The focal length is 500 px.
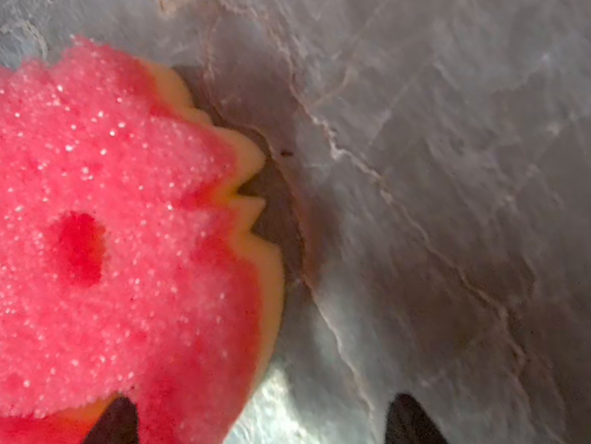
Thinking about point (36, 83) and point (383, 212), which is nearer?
point (36, 83)

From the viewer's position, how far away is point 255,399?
0.136 metres

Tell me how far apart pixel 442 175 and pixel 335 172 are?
25mm

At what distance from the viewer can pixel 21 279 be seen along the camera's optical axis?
10.9 cm

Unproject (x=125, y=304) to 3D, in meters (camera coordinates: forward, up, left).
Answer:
(0.103, -0.015, 0.035)

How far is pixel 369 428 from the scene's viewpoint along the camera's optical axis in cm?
12.9

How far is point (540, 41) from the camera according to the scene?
0.361ft

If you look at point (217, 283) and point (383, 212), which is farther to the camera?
point (383, 212)

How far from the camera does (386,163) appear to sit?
12.1 cm

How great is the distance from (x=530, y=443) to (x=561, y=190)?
0.170 ft

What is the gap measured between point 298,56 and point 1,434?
0.109 m

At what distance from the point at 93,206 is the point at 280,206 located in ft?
0.153

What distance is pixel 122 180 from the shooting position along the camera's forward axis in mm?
99

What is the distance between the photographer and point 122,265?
10.2cm

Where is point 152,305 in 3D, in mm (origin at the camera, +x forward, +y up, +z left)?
(102, -15, 29)

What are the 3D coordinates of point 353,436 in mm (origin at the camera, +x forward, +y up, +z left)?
(131, -47, -13)

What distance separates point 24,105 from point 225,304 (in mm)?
60

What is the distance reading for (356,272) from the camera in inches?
4.96

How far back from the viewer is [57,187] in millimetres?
103

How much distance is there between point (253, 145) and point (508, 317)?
0.069m
